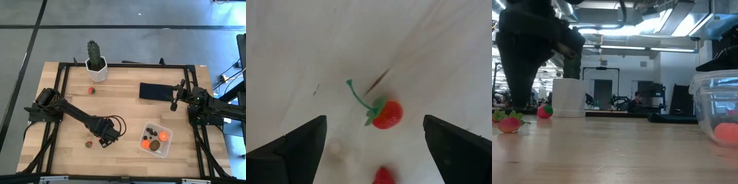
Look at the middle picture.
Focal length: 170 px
For alignment with the stemmed strawberry at [386, 113], is a rightward move of the end effector required?
A) Yes B) No
A)
How far is the stemmed strawberry at [386, 113] beyond where the jaws currently end, along the gripper axis?
A) 2.4 cm B) 1.4 cm
A)
